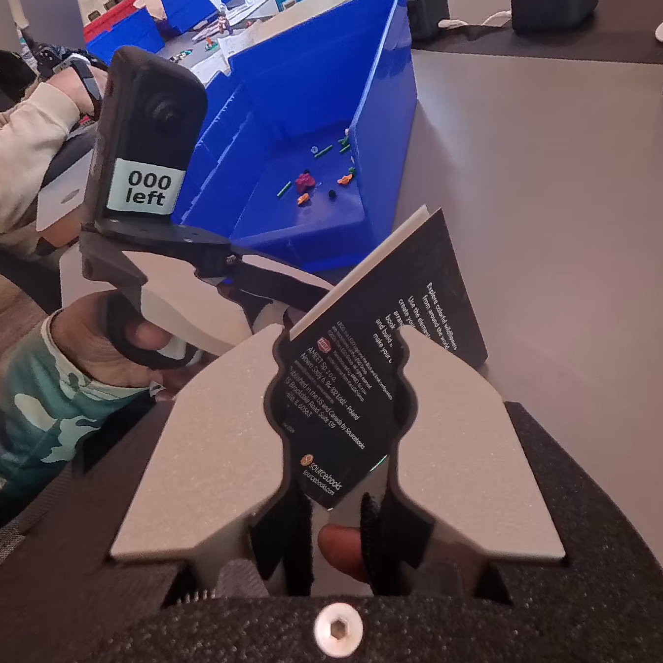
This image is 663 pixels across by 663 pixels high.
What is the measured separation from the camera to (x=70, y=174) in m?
0.767

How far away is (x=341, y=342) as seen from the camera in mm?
158

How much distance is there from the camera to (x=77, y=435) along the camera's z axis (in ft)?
0.903

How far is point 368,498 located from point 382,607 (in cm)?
10.9

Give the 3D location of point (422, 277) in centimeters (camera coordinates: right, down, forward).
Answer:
(3.8, -2.2, 16.4)

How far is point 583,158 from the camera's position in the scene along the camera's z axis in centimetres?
29.2

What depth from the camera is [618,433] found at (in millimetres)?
171

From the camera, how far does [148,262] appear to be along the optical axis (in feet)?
0.590

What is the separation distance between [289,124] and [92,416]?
0.414 metres

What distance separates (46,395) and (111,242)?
0.120 metres

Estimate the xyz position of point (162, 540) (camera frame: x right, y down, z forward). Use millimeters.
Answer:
(-27, 34, 63)

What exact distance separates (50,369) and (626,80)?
1.548 ft

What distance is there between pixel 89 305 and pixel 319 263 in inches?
6.04

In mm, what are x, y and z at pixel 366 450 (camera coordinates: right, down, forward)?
(18, 60, 194)

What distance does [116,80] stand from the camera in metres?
0.200

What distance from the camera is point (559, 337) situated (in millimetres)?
212

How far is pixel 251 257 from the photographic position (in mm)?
238
